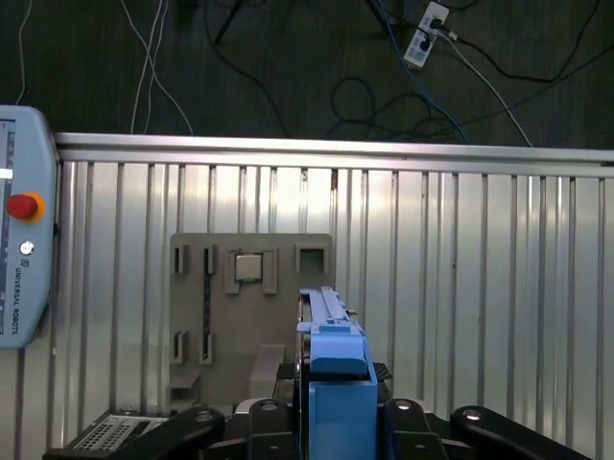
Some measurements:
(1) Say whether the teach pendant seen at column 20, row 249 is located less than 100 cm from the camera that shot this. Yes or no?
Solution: yes
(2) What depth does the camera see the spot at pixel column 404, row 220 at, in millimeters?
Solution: 502 mm, roughly.
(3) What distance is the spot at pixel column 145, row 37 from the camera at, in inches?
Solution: Somewhere near 52.9 in.
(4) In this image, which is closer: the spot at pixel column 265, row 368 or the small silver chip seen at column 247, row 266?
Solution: The spot at pixel column 265, row 368 is the nearer one.
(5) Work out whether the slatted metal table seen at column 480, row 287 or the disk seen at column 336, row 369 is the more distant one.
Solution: The slatted metal table, I'd say.
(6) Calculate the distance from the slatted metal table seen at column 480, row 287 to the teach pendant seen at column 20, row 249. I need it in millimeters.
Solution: They're about 580 mm apart.
